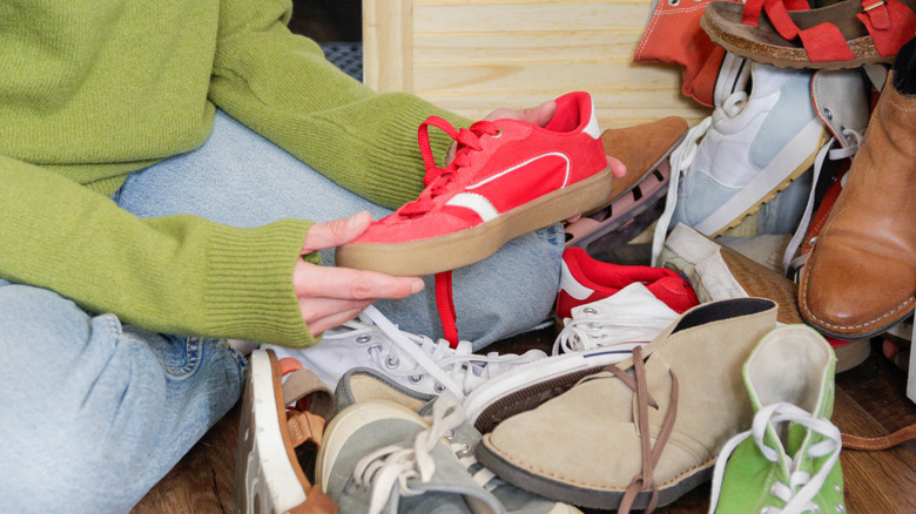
closer: the sweater cuff located at [256, 284] or the point at [641, 301]	The sweater cuff located at [256, 284]
estimated 3D distance, the point at [114, 376] to the red and white sneaker located at [489, 191]	33.3 cm
d(the white sneaker located at [402, 357], the point at [457, 97])	45.2 cm
the point at [114, 376] vs the white sneaker located at [402, 357] farther	The white sneaker located at [402, 357]
